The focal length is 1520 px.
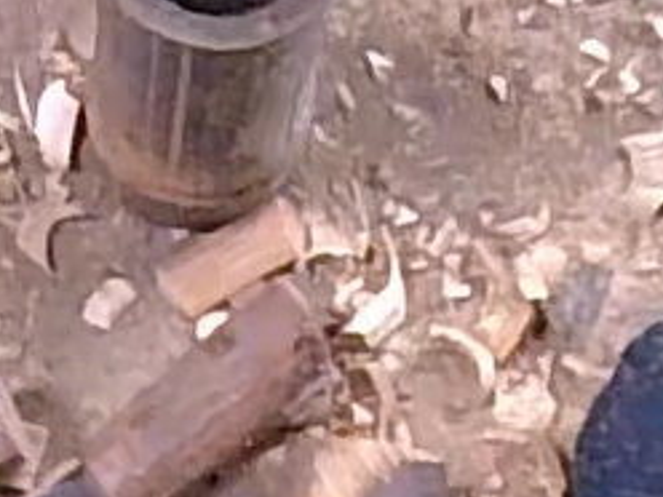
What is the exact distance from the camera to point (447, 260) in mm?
679

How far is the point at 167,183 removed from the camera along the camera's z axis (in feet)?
2.056

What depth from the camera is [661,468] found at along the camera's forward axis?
1.879ft

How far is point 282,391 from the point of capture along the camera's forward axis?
0.619 m

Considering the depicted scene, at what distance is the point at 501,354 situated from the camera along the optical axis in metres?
0.665

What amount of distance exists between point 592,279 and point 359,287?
10.2 centimetres

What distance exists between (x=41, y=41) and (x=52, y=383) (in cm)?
16.7

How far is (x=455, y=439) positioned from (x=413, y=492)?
0.054 m

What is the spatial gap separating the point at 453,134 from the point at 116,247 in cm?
16.6

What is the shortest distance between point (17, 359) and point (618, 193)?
283 millimetres

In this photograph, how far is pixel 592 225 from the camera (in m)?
0.697

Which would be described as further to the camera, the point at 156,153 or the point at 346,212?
the point at 346,212

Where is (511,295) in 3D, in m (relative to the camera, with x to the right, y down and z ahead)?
(0.079, 0.021, 0.676)

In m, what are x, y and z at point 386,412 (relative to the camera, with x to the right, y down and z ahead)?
(0.023, 0.070, 0.645)

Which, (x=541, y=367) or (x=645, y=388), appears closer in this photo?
(x=645, y=388)

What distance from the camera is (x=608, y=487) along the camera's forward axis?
57.9cm

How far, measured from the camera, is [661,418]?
58.4cm

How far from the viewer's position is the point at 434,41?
729 millimetres

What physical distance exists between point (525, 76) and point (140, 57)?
229mm

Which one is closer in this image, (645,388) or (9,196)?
(645,388)

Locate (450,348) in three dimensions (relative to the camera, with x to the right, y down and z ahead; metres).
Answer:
(0.051, 0.043, 0.662)
